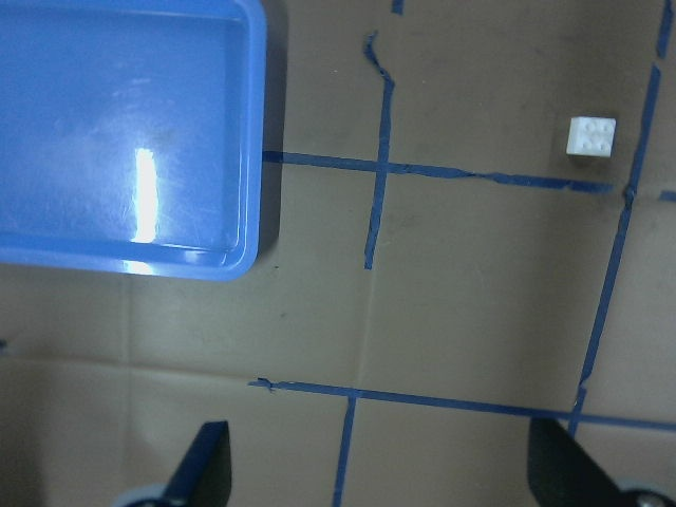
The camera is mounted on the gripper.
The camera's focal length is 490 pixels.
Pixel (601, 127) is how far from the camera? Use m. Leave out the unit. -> 0.43
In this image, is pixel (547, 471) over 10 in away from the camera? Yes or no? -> no
